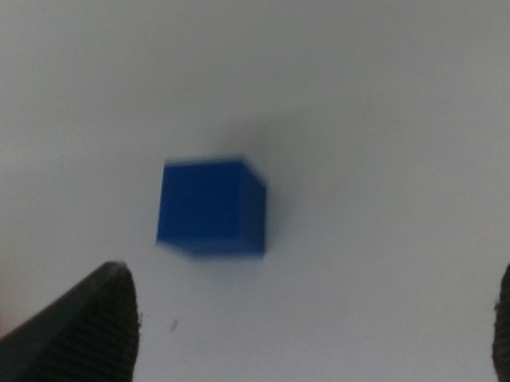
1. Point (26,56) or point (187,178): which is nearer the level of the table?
Point (26,56).
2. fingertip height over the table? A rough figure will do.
231 mm.
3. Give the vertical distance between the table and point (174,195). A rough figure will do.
48 mm.
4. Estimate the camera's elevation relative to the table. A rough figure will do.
350 mm.
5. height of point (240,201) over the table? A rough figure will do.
47 mm.
